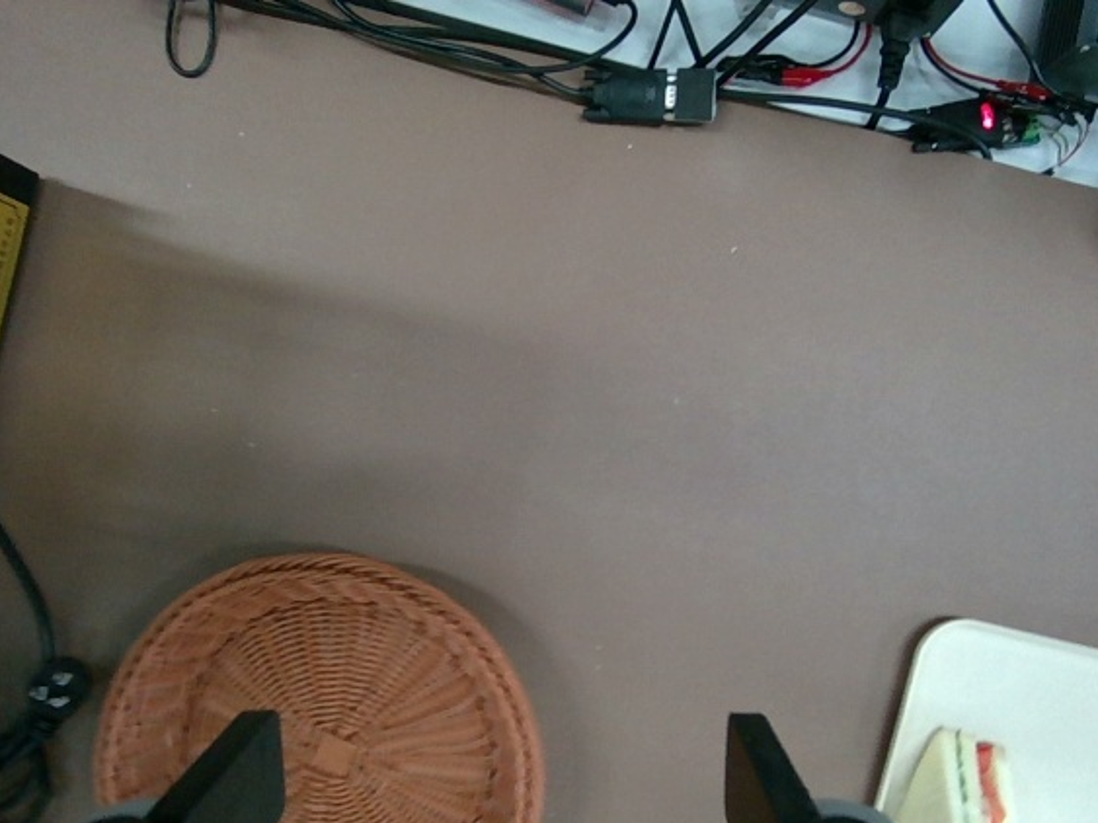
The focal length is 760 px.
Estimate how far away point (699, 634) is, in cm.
53.8
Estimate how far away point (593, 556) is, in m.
0.537
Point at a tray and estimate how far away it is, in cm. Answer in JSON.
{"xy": [1071, 724], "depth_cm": 53.8}
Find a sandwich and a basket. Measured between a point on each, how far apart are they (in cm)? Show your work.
Sandwich: pixel (960, 790), depth ≈ 50.9 cm
Basket: pixel (348, 724), depth ≈ 52.4 cm
Gap across the image ≈ 42.1 cm
Depth gap = 52.4 - 50.9 = 1.5 cm
Straight-line distance = sqrt(gap across the image^2 + depth gap^2) = sqrt(42.1^2 + 1.5^2) = 42.1 cm
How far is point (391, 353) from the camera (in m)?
0.532
